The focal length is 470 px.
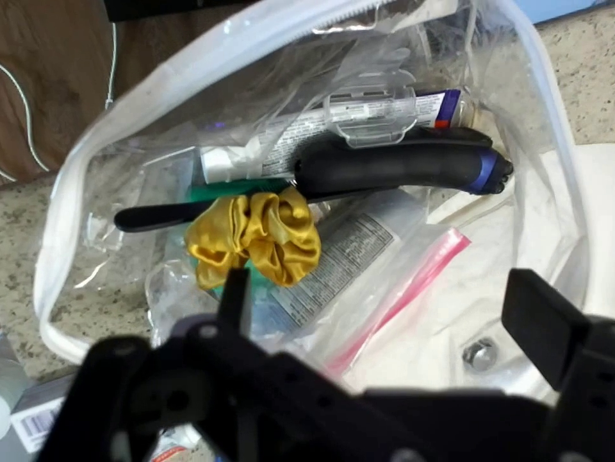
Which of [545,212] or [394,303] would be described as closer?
[545,212]

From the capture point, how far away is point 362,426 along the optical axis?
76 mm

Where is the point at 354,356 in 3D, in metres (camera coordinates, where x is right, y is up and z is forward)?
(0.029, -0.078, 0.295)

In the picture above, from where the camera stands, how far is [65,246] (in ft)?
0.785

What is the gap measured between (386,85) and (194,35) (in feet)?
3.013

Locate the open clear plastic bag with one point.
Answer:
(57, 264)

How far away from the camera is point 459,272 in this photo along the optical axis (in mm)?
425

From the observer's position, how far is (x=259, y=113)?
26.0 centimetres

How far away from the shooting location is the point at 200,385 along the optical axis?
0.363ft

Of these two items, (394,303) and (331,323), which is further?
(331,323)

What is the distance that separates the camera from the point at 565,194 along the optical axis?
0.184 metres

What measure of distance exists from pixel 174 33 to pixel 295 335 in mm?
984

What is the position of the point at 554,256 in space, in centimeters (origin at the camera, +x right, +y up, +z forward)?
(9.9, -1.0, 19.4)

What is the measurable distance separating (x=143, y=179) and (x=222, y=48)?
13.5 centimetres

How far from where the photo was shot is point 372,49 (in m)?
0.237

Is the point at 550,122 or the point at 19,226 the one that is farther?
the point at 19,226

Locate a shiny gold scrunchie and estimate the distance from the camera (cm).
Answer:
(259,238), 28.0 cm

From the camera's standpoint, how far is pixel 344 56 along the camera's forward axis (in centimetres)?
23.0

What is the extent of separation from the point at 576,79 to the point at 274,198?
278 mm
